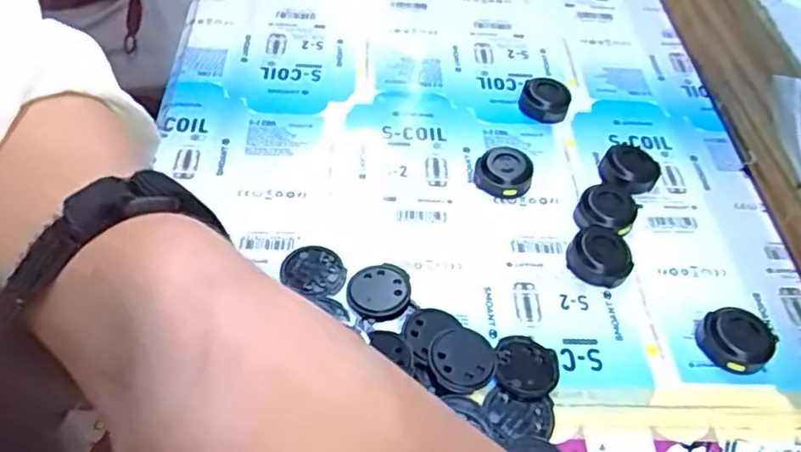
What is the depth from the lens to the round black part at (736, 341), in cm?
29.4
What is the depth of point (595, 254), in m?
0.313
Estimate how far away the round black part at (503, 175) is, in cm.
35.1
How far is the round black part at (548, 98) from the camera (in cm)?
38.6
